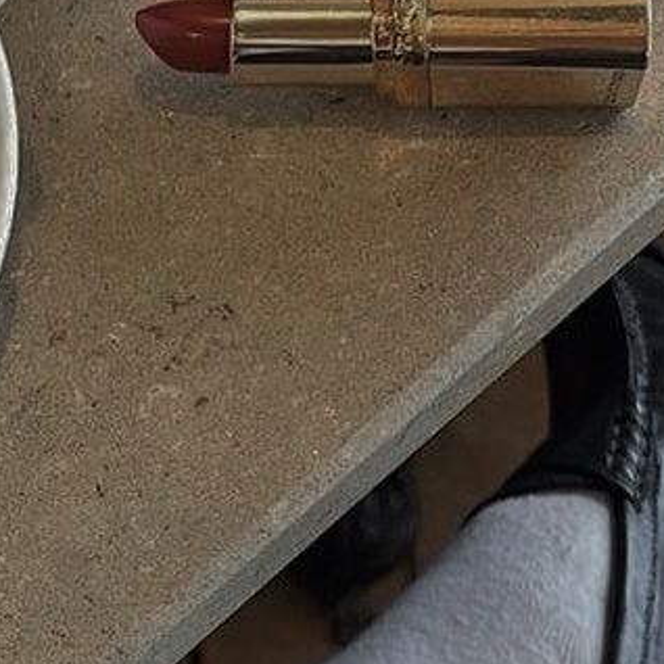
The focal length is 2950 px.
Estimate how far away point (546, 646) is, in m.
0.665
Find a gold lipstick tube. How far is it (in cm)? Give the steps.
Pixel: (456, 36)
Endpoints: (234, 36), (648, 36)
Size in the image = 648 − 234 = 414 px
Physical size ≈ 6.8 cm
Distance = focal length × physical size / size in the image = 2950 × 6.8 / 414 = 48.5 cm
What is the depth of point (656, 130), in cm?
49.4
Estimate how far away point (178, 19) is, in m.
0.491
